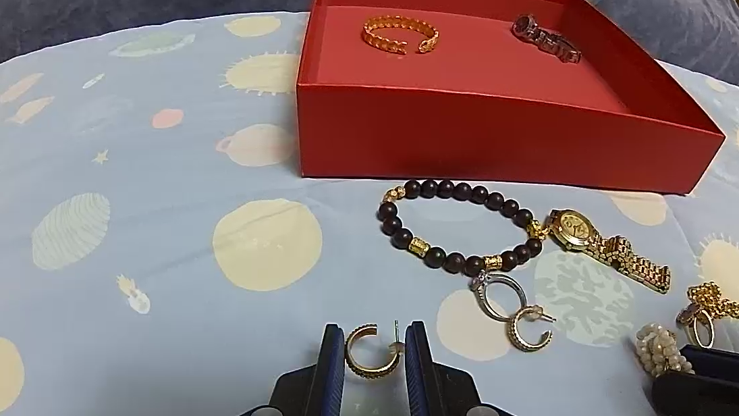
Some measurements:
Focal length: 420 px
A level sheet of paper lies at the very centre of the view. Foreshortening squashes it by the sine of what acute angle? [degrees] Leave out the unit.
47
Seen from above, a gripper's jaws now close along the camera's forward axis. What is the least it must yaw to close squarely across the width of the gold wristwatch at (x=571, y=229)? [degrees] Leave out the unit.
25
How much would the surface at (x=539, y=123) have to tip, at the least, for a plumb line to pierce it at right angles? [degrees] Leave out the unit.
90
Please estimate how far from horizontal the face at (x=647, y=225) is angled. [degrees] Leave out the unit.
0
